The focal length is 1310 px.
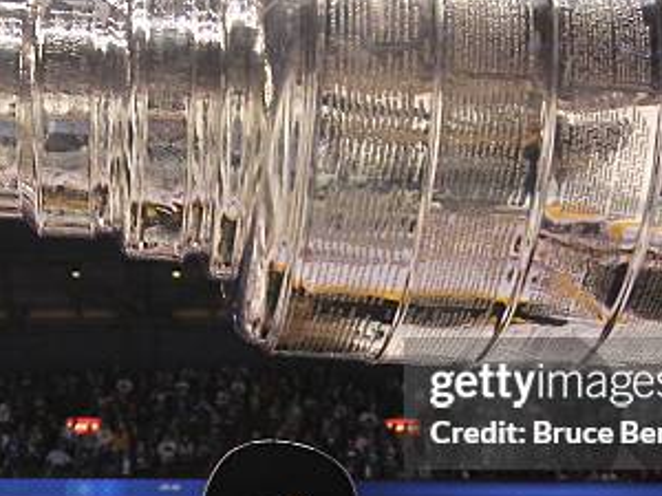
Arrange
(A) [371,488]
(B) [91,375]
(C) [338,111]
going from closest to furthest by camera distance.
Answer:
1. (C) [338,111]
2. (A) [371,488]
3. (B) [91,375]

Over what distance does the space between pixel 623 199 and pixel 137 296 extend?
11482 mm

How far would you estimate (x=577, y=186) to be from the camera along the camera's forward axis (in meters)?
0.63

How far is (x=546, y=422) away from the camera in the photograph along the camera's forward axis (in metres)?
1.22

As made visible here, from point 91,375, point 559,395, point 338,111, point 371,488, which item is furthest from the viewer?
point 91,375

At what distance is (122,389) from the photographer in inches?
452

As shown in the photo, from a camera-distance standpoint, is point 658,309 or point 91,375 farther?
point 91,375

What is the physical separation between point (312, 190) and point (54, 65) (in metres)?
0.16

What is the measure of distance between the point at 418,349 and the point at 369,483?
9.32 meters

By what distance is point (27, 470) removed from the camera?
1028 cm

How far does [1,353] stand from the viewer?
12326mm

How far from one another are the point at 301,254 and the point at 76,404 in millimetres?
11010

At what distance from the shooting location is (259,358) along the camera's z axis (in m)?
11.5

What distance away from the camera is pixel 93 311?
12.4m

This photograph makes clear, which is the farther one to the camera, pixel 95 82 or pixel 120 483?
pixel 120 483

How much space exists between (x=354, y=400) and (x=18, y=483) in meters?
2.76

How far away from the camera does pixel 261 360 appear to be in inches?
448

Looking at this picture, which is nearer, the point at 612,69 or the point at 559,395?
the point at 612,69

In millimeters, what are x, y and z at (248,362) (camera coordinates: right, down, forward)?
(-738, 1023, 11687)

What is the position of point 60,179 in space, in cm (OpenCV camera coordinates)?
(-14, -4, 69)

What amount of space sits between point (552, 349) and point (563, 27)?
174mm

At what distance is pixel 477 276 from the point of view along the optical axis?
2.15ft

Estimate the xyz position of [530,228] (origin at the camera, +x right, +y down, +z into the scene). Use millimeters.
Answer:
(96, -10, 636)
